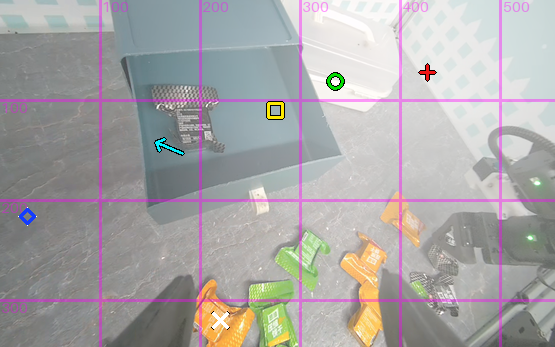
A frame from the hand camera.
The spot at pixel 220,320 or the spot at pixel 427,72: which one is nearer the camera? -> the spot at pixel 220,320
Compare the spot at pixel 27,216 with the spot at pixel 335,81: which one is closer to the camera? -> the spot at pixel 27,216
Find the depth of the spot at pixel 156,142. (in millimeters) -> 263 mm
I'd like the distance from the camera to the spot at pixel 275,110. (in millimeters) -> 321 mm
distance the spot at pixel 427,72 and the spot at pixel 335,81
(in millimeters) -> 472 mm
